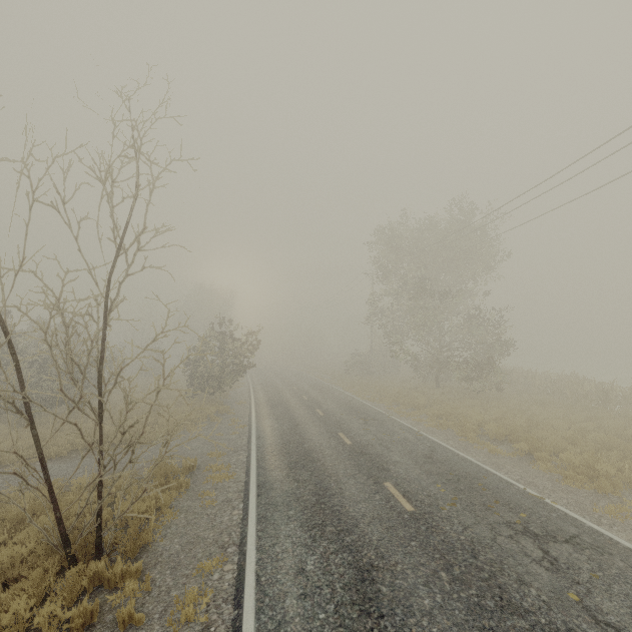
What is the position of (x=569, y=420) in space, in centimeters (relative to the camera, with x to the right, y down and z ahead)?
(1265, 525, 1597)

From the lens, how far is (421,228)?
80.3 ft

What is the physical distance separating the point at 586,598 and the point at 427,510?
299cm

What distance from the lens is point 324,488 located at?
8.66m

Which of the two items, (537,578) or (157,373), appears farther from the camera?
(157,373)

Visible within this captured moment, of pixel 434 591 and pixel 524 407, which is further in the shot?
pixel 524 407

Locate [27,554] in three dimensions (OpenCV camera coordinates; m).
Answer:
(-5.42, 4.49, 5.99)

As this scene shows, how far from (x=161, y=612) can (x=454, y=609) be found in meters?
4.50

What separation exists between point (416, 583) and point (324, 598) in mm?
1520

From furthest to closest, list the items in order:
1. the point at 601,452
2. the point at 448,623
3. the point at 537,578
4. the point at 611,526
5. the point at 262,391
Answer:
the point at 262,391 → the point at 601,452 → the point at 611,526 → the point at 537,578 → the point at 448,623

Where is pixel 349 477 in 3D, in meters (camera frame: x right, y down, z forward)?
(0.96, 4.71, 9.29)

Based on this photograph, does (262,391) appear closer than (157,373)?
Yes

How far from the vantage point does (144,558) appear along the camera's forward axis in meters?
6.34

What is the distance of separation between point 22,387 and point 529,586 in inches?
352

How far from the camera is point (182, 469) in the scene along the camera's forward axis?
10.4 metres

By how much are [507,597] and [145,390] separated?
30.1 m

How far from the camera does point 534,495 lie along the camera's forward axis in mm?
8196

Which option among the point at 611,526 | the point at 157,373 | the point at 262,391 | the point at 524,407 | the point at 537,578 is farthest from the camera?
the point at 157,373

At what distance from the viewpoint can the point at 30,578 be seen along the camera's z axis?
529cm

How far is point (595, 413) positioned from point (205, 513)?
783 inches

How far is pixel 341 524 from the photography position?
273 inches

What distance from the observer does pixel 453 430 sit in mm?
14901
